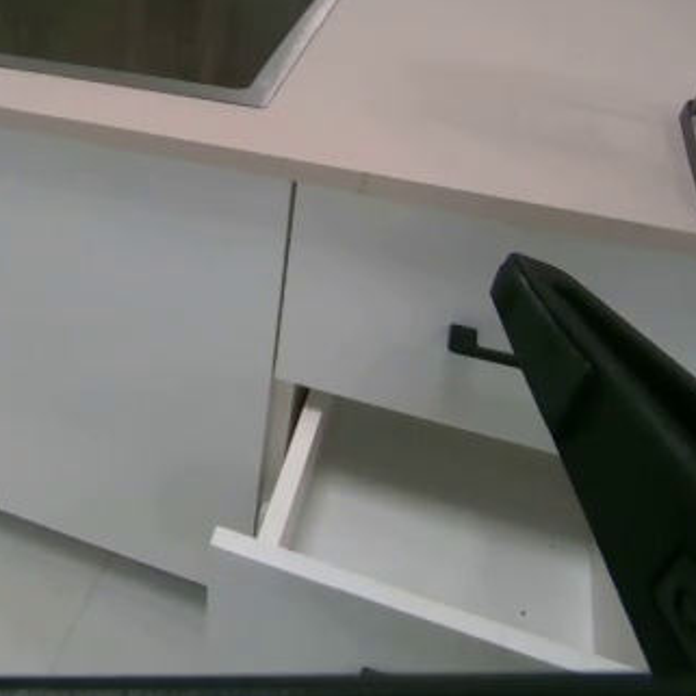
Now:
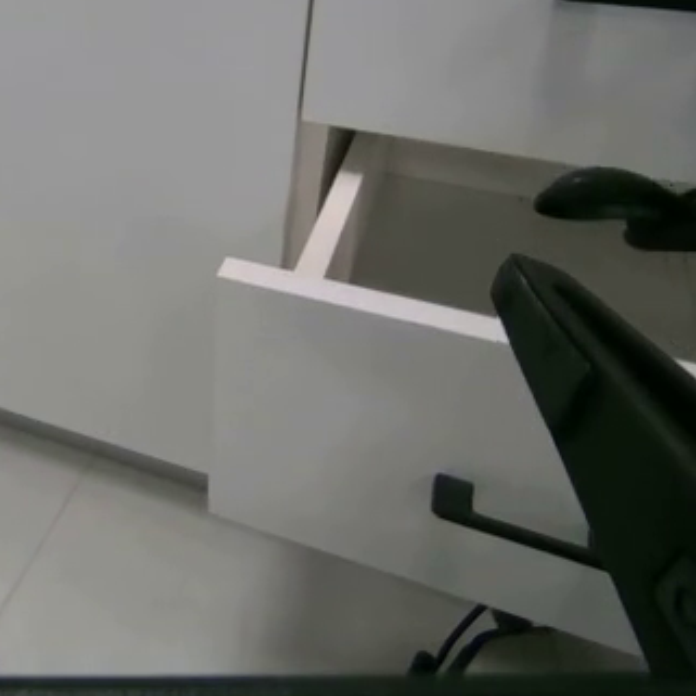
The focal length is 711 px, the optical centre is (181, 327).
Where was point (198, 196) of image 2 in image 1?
[198, 410]
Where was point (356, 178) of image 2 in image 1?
[316, 417]
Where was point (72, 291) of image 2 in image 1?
[97, 454]
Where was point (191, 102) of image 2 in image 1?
[194, 356]
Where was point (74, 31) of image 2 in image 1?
[105, 302]
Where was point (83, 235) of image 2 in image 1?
[107, 421]
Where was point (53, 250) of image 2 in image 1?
[82, 427]
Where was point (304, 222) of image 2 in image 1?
[279, 434]
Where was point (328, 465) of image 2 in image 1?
[290, 651]
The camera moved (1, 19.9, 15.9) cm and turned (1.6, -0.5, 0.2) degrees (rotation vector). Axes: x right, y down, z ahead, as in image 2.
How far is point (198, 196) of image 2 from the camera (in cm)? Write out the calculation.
Same point in image 1: (198, 410)
Lens distortion: small
With the camera's turn undone = (198, 410) rotated by (-1.6, 0.5, -0.2) degrees = (205, 430)
Parallax in y = 430 - 196 = 234 px
Pixels from centre = 430 - 327 = 103 px
Depth = (focal length * move down - pixels from centre * move ahead) / parallax = (711 * 19.9 - 103 * 15.9) / 234 = (14148.9 - 1637.7) / 234 = 12511.2 / 234 = 53.5 cm
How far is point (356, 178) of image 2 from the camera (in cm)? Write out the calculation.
Same point in image 1: (316, 417)
Lens distortion: small
With the camera's turn undone = (316, 417) rotated by (-1.6, 0.5, -0.2) degrees = (323, 437)
Parallax in y = 437 - 178 = 259 px
Pixels from centre = 437 - 327 = 110 px
Depth = (focal length * move down - pixels from centre * move ahead) / parallax = (711 * 19.9 - 110 * 15.9) / 259 = (14148.9 - 1749) / 259 = 12399.9 / 259 = 47.9 cm
